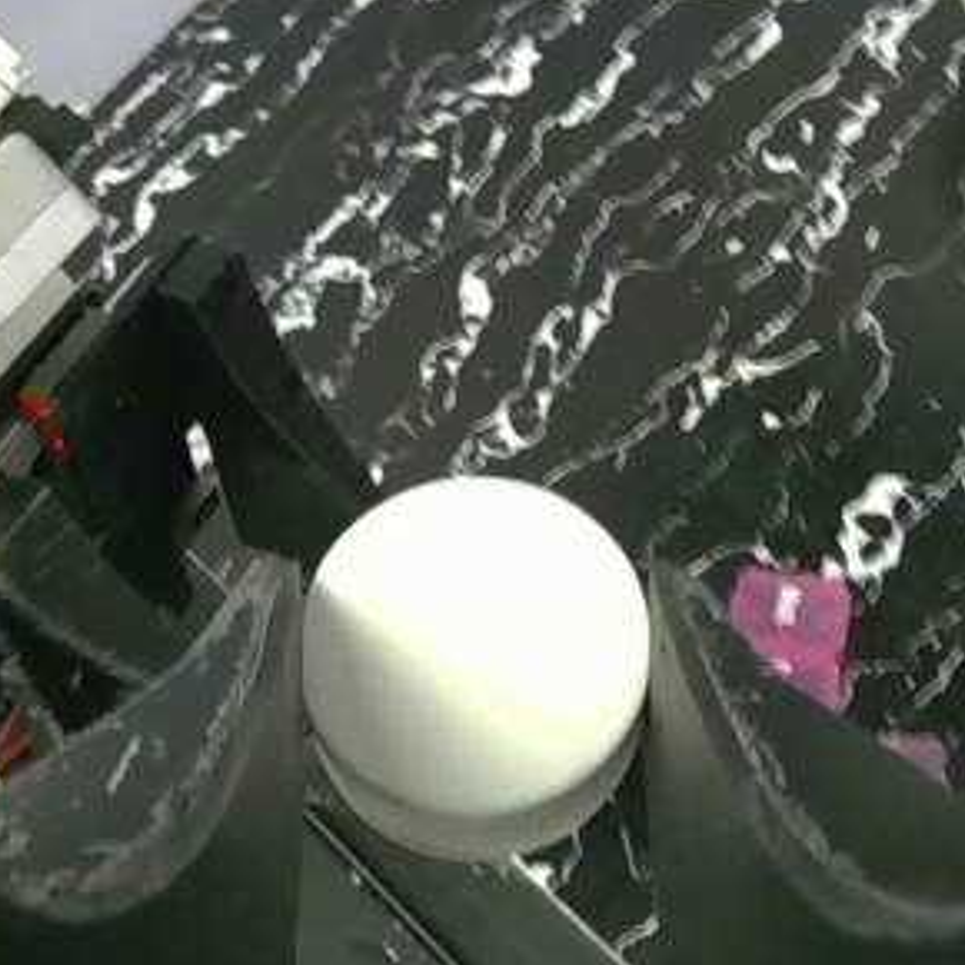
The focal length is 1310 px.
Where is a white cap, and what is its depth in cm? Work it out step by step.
Pixel: (477, 637)
Opposite edges: (475, 480), (475, 860)
Span in pixels = 860 - 480 = 380 px
Real span ≈ 4.0 cm
Depth = focal length · real span / span in pixels = 1310 · 4.0 / 380 = 13.8 cm
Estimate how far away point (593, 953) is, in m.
0.45
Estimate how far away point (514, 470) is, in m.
0.56
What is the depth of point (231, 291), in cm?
31.2
